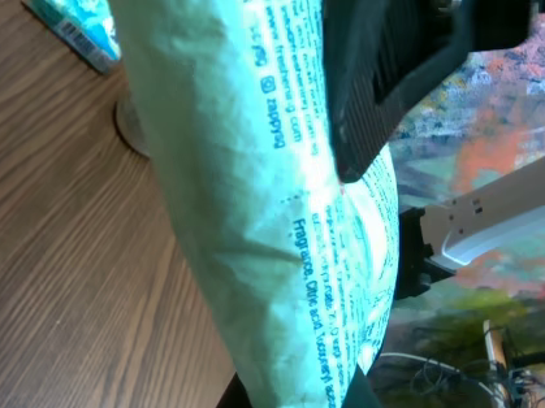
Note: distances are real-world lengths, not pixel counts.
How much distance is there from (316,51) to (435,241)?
0.405 metres

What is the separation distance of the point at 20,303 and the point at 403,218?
363 mm

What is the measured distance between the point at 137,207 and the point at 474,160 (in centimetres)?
93.0

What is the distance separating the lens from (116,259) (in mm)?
326

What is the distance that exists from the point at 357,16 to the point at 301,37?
0.021m

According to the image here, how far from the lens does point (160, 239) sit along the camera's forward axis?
0.366 m

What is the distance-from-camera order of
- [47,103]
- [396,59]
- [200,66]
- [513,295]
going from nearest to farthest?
[200,66], [396,59], [47,103], [513,295]

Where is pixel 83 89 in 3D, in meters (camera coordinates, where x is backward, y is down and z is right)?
(-0.353, -0.093, -0.153)

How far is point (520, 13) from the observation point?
11.5cm

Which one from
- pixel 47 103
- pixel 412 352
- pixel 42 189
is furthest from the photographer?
pixel 412 352

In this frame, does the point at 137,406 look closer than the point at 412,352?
Yes

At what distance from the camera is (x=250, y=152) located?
0.051m

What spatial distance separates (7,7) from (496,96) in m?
0.920

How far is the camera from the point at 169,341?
1.114 ft

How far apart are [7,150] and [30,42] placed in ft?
0.309

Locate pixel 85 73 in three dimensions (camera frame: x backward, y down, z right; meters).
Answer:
(-0.358, -0.108, -0.154)

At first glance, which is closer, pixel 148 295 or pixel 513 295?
pixel 148 295

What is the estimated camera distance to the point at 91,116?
1.148 feet

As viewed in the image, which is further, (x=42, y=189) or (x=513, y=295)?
(x=513, y=295)

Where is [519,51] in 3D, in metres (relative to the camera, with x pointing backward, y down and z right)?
(-0.840, -0.314, 0.508)

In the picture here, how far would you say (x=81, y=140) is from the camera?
1.098 ft

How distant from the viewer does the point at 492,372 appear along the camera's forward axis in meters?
1.333

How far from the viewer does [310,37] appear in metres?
0.055
